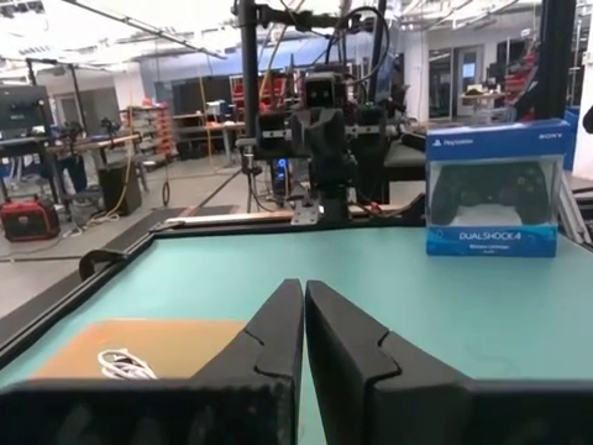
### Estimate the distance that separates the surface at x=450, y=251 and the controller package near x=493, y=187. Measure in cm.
About 12 cm, straight-line.

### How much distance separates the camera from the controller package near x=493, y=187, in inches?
I'd estimate 25 in.

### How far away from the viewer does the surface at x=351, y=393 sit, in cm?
Depth: 7 cm.

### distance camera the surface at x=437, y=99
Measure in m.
Maybe 5.53 m.

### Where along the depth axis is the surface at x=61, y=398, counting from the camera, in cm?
Depth: 3 cm.

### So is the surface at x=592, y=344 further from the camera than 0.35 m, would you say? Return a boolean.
true

